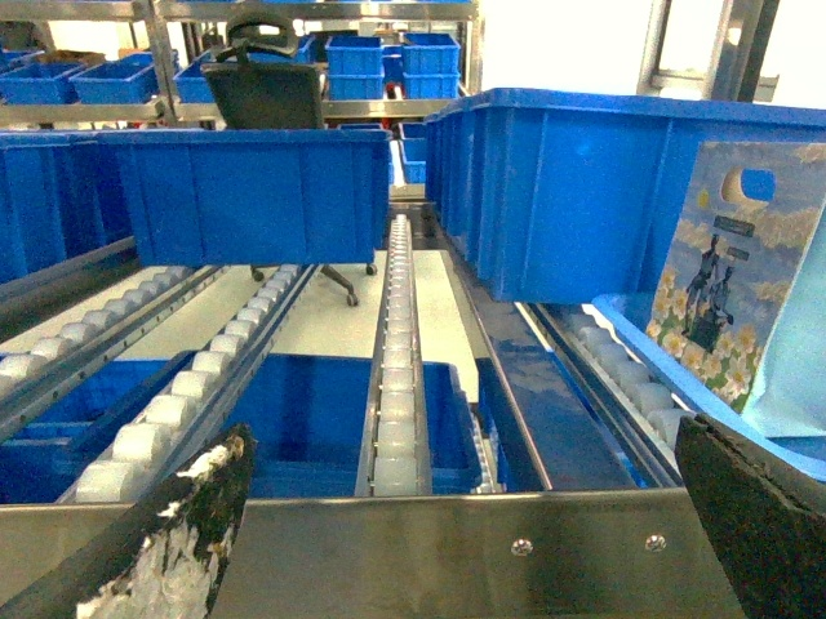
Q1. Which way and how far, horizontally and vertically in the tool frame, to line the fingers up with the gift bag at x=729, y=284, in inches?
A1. In the gripper's frame, pointing the fingers straight at the gift bag at x=729, y=284 calls for a shift of 6.7 in right and 2.5 in down.

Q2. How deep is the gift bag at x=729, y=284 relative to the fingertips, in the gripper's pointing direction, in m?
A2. The remaining forward travel before the fingers are even with the gift bag at x=729, y=284 is 0.194 m.

